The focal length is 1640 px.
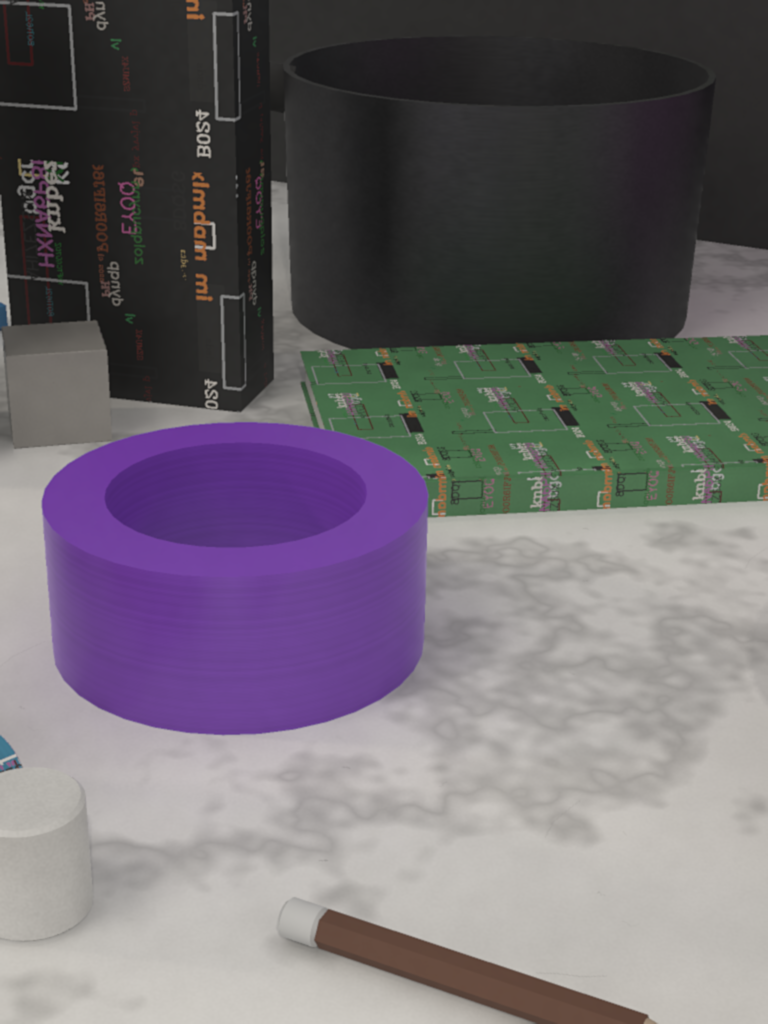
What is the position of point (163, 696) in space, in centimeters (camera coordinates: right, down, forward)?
(-6.0, 5.0, 44.3)

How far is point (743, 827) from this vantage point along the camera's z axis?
409mm

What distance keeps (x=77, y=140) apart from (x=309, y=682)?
0.953 ft

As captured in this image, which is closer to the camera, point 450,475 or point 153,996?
point 153,996

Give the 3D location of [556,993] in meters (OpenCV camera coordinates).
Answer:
(0.036, 0.100, 0.340)

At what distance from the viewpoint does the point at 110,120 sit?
63.2 cm

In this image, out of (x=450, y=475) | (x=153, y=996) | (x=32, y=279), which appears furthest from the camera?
(x=32, y=279)

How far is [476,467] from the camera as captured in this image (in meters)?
0.581

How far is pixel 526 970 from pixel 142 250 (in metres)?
0.378

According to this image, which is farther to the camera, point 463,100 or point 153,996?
point 463,100

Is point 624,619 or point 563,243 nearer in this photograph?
point 624,619

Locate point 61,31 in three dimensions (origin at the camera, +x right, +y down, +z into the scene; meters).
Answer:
(-0.123, -0.183, 0.623)

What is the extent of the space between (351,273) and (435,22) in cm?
29.3

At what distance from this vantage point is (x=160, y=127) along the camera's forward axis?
2.058 ft

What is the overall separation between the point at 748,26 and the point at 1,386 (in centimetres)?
44.9

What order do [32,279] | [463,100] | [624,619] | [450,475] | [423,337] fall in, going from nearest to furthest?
[624,619] < [450,475] < [32,279] < [423,337] < [463,100]

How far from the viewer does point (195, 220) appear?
0.639 metres

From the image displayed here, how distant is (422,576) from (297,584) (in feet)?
0.181

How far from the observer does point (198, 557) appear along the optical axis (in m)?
0.435

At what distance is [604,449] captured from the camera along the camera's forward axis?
0.598 metres

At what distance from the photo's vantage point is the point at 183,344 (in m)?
0.662

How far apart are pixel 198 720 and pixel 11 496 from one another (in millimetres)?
178

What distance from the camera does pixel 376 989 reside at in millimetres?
353
